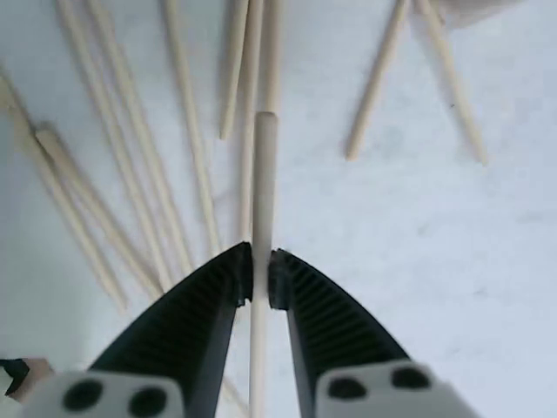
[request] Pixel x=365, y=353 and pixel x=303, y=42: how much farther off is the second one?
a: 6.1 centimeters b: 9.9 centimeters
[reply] b
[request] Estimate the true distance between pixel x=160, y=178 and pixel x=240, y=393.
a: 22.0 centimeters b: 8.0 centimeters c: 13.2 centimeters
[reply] c
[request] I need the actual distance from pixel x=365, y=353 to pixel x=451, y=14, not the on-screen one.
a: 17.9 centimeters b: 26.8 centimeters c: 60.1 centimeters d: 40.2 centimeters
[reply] a
